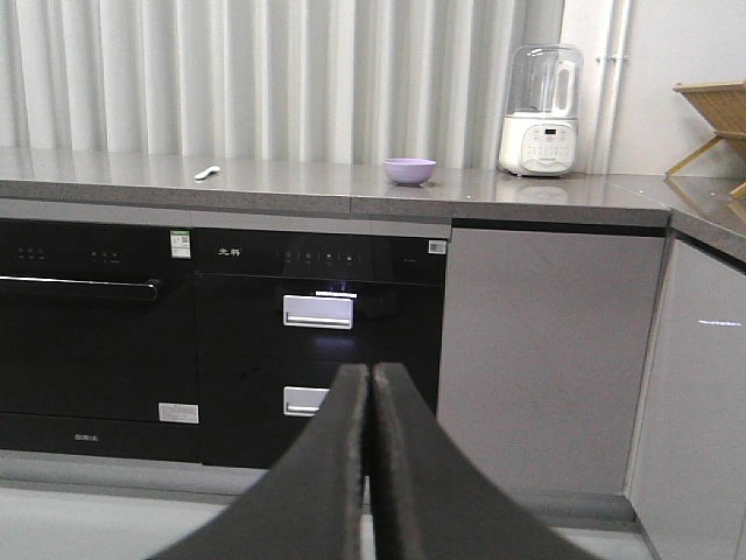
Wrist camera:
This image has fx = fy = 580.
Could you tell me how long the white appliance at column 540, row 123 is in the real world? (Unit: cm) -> 35.3 cm end to end.
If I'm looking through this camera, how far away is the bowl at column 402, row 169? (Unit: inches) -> About 54.2 in.
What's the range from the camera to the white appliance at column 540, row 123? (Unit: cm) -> Around 158.9 cm.
